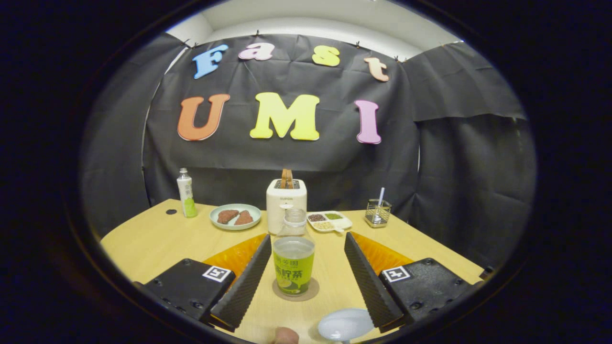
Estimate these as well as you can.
Query: Which object, the spot at (342, 274) or the spot at (353, 105), has more distance to the camera?
Result: the spot at (353, 105)
Query: hey which is further back, the spot at (308, 223) or the spot at (235, 154)
Result: the spot at (235, 154)
Query: Work out how far the spot at (325, 107) is from the camera's viewpoint.
Result: 30 inches
Query: From where this photo was taken, how far away is the spot at (187, 145)?
Result: 24 inches
